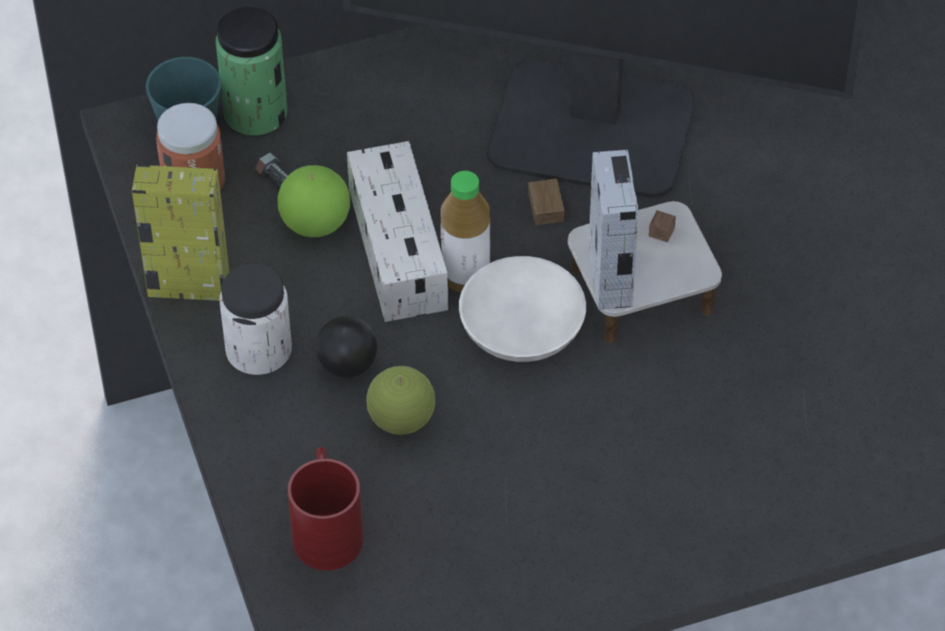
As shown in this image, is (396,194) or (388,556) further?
(396,194)

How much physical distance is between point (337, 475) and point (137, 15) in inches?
32.96

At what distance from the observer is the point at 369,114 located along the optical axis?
336.8 cm

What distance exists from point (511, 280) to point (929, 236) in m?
0.48

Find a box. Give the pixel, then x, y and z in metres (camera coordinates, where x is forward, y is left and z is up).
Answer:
(397, 231), at (3.172, 0.083, 0.092)

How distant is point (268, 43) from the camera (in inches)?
127.48

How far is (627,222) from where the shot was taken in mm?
2999

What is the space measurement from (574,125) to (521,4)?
0.20 meters

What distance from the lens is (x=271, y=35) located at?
10.640 feet

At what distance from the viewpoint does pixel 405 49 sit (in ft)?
11.25

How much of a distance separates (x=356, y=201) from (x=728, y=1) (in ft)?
1.55

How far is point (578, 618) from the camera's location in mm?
2949

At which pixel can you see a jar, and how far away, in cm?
(251, 71), 325.4 cm

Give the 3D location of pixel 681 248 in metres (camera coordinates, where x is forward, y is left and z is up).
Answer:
(3.166, -0.229, 0.073)

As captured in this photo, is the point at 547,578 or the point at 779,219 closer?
the point at 547,578

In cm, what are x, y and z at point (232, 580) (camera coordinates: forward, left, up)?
(396.0, 33.0, -36.4)

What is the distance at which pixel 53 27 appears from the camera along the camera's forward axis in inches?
138.55

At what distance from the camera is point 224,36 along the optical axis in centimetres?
324.3
